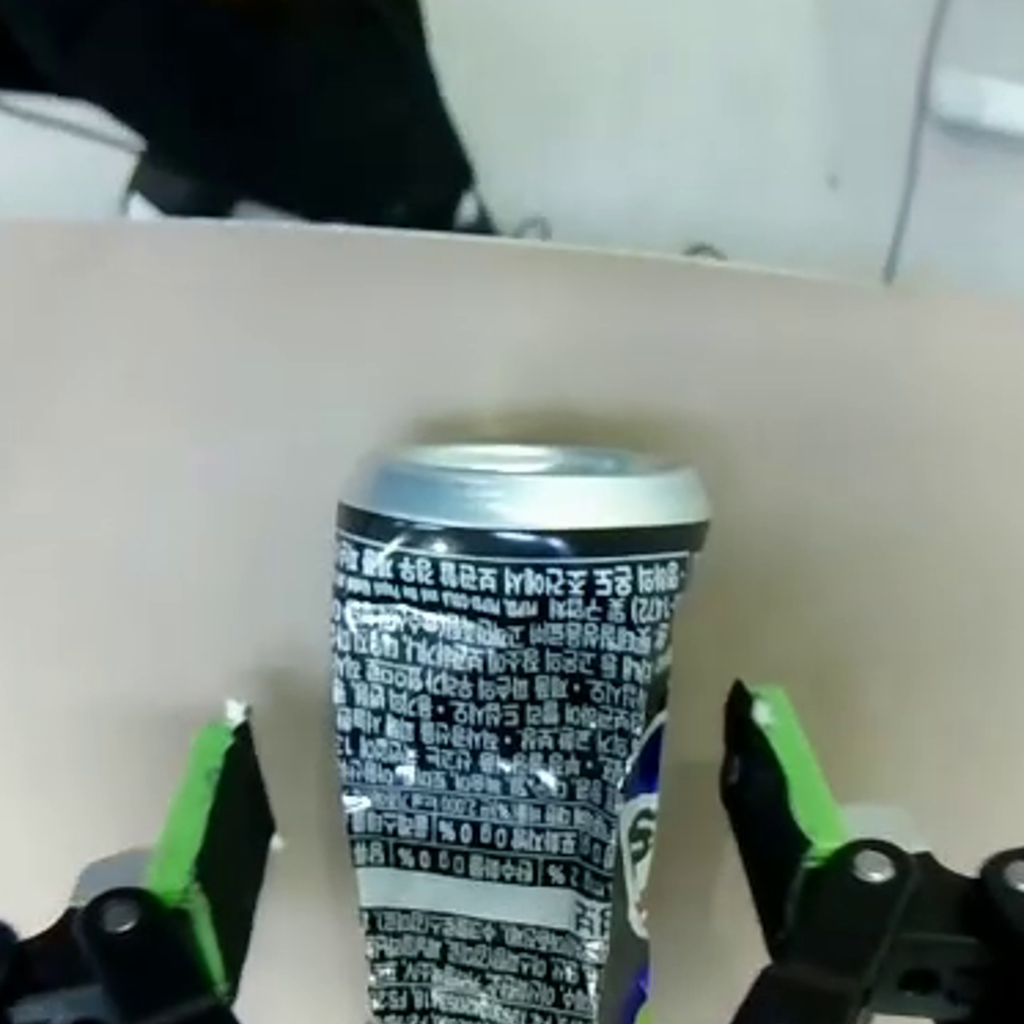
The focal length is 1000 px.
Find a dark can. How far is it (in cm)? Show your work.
Location: (512, 575)
Edge pixels: (339, 757), (657, 757)
Size in the image = 657 − 339 = 318 px
Physical size ≈ 4.2 cm
Distance from the camera = focal length × physical size ÷ size in the image = 1000 × 4.2 ÷ 318 = 13.2 cm
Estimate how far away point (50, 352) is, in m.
0.18
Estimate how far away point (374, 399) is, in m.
0.17
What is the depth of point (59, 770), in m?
0.18
